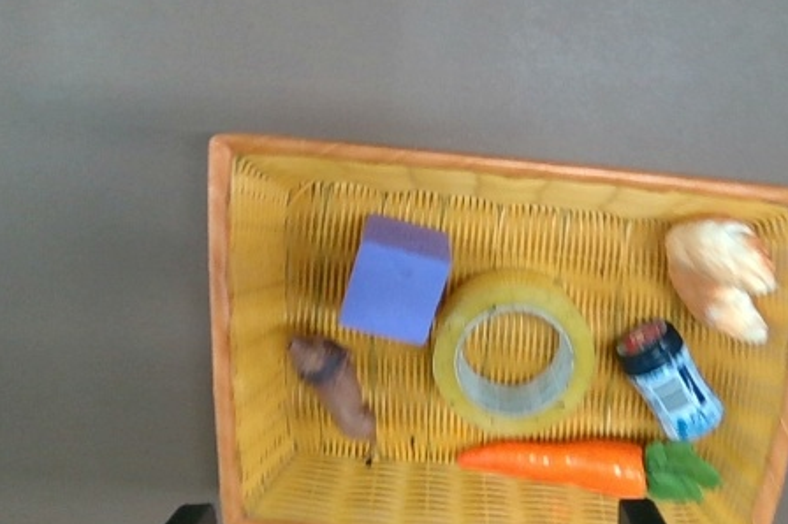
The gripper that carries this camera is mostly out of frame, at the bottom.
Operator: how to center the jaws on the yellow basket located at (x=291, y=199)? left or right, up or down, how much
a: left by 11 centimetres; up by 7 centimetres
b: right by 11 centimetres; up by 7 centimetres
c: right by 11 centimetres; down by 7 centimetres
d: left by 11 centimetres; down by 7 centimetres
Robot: a
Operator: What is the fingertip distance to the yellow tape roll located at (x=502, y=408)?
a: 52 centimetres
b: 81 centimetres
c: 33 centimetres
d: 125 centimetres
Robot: c
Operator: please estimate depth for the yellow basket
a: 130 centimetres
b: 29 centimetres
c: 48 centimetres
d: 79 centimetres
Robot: c
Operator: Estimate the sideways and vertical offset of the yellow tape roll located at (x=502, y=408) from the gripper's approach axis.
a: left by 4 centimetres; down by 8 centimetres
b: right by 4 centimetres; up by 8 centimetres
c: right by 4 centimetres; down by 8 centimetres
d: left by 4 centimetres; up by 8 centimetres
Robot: c
